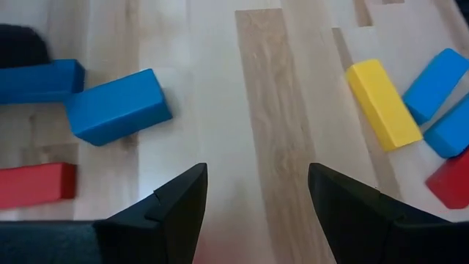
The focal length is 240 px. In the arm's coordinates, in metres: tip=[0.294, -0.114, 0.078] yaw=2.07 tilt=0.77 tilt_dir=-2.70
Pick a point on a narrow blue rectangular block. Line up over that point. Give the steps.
Narrow blue rectangular block: pixel (45, 83)
Where the gripper would land: (246, 199)
Gap right in the image ≈ -0.148 m
Gap up in the image ≈ 0.077 m
Image right, in the arm's axes = (cos(yaw), sin(yaw)) = (cos(2.07), sin(2.07)) = (-0.479, 0.878)
Image up, in the arm's axes = (-sin(yaw), cos(yaw)) = (-0.878, -0.479)
Move = gap right × image right + gap up × image up = -0.148 × (-0.479, 0.878) + 0.077 × (-0.878, -0.479) = (0.003, -0.167) m
Goal = tip + move = (0.294, -0.114) + (0.003, -0.167) = (0.297, -0.281) m
Length of the move = √(0.003² + (-0.167)²) = 0.167 m
Already lined up (within 0.02 m)? 0.167 ≥ 0.02, so no
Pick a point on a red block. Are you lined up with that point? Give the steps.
Red block: pixel (37, 184)
Where the gripper would land: (246, 199)
Gap right in the image ≈ -0.135 m
Gap up in the image ≈ 0.004 m
Image right, in the arm's axes = (cos(yaw), sin(yaw)) = (cos(2.07), sin(2.07)) = (-0.479, 0.878)
Image up, in the arm's axes = (-sin(yaw), cos(yaw)) = (-0.878, -0.479)
Move = gap right × image right + gap up × image up = -0.135 × (-0.479, 0.878) + 0.004 × (-0.878, -0.479) = (0.061, -0.120) m
Goal = tip + move = (0.294, -0.114) + (0.061, -0.120) = (0.355, -0.234) m
Length of the move = √(0.061² + (-0.120)²) = 0.135 m
Lined up (within 0.02 m)? 0.135 ≥ 0.02, so no
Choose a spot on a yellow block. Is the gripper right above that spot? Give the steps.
Yellow block: pixel (374, 88)
Where the gripper would land: (246, 199)
Gap right in the image ≈ 0.102 m
Gap up in the image ≈ 0.083 m
Image right, in the arm's axes = (cos(yaw), sin(yaw)) = (cos(2.07), sin(2.07)) = (-0.479, 0.878)
Image up, in the arm's axes = (-sin(yaw), cos(yaw)) = (-0.878, -0.479)
Move = gap right × image right + gap up × image up = 0.102 × (-0.479, 0.878) + 0.083 × (-0.878, -0.479) = (-0.122, 0.050) m
Goal = tip + move = (0.294, -0.114) + (-0.122, 0.050) = (0.172, -0.064) m
Length of the move = √((-0.122)² + 0.050²) = 0.132 m
Lined up (within 0.02 m)? 0.132 ≥ 0.02, so no
